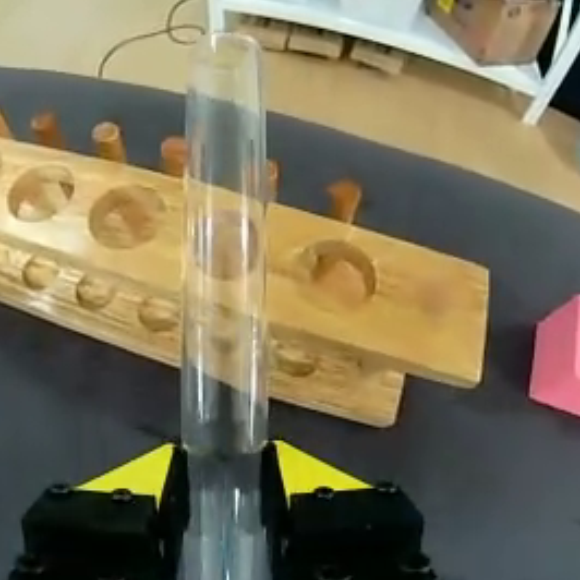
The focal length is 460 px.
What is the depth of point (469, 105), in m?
1.31
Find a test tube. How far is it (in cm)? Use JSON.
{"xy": [225, 254], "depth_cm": 11.0}
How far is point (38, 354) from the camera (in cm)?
19.5
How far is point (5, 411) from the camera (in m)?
0.18
